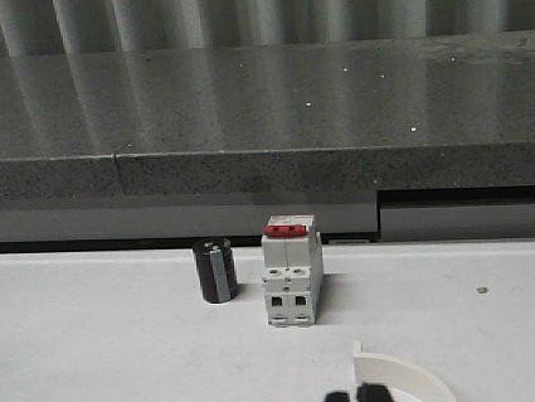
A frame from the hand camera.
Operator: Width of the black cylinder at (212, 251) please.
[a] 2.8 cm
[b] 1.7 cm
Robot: a
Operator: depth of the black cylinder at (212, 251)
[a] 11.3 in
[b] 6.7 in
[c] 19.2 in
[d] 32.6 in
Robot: c
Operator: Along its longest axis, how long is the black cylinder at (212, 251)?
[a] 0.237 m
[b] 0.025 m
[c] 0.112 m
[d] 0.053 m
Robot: d
